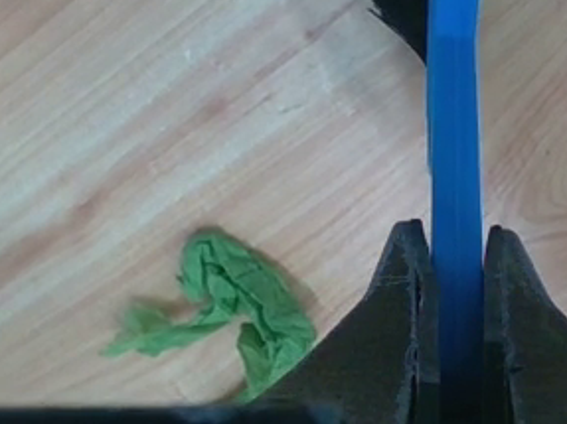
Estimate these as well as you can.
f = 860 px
Depth estimate for the spot at pixel <143, 288>, please.
293 millimeters
Depth estimate for the spot at pixel <194, 68>, please.
258 millimeters
Depth estimate for the spot at pixel <64, 93>, please.
270 millimeters
Depth estimate for the spot at pixel <123, 148>, please.
273 millimeters
Depth estimate for the spot at pixel <558, 229>, please.
253 millimeters
Depth estimate for the spot at pixel <192, 342>, please.
296 millimeters
How far is the spot at pixel <190, 115> from where the picture was taken?
264 millimeters
